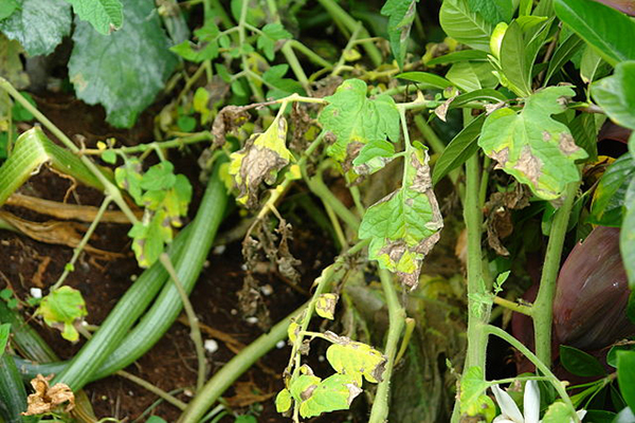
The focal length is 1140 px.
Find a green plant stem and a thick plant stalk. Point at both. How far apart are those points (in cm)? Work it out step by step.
Green plant stem: pixel (550, 279), depth ~ 68.3 cm
Thick plant stalk: pixel (161, 305), depth ~ 88.7 cm
Difference in the image plane ~ 26.4 cm
Depth difference = 88.7 - 68.3 = 20.4 cm
Total distance = sqrt(difference in the image plane**2 + depth difference**2) = sqrt(26.4**2 + 20.4**2) = 33.4 cm
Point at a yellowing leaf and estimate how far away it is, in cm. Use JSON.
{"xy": [404, 222], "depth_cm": 62.7}
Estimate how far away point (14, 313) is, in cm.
85.1
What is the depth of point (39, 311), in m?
0.828
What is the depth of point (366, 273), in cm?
90.5
